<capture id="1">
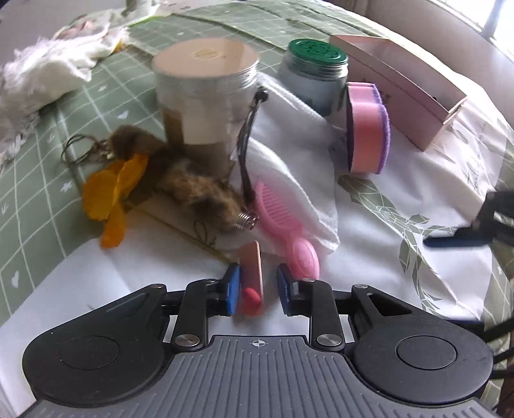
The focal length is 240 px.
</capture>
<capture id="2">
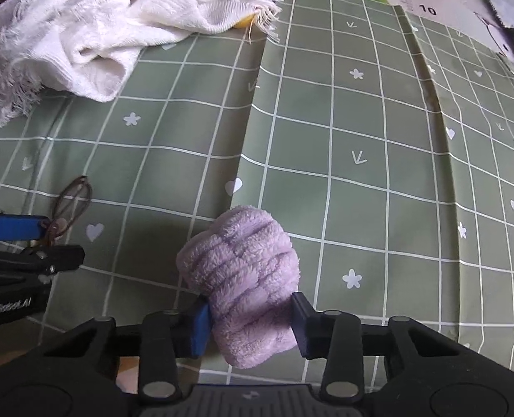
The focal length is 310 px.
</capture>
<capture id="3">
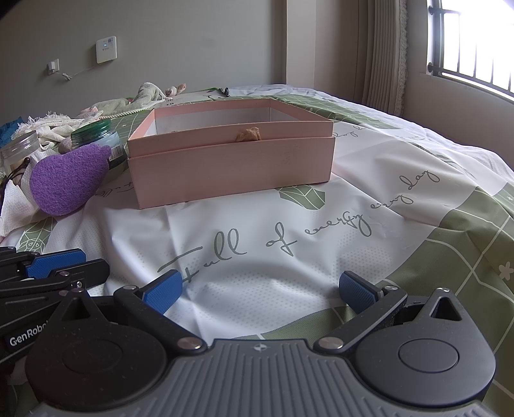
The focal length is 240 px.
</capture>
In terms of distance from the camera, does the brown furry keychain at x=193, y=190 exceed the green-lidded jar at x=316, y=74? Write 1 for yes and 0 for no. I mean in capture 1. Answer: 0
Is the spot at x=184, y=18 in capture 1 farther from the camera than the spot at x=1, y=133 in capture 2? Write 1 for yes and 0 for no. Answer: 1
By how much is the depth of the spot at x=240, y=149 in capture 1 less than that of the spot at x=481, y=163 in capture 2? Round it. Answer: 8 cm.
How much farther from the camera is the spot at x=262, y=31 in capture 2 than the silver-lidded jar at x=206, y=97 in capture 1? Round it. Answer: 15 cm.
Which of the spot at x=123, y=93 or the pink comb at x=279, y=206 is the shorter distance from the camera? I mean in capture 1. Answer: The pink comb at x=279, y=206.
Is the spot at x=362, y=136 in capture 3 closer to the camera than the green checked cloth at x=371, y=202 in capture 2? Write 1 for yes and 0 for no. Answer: 0
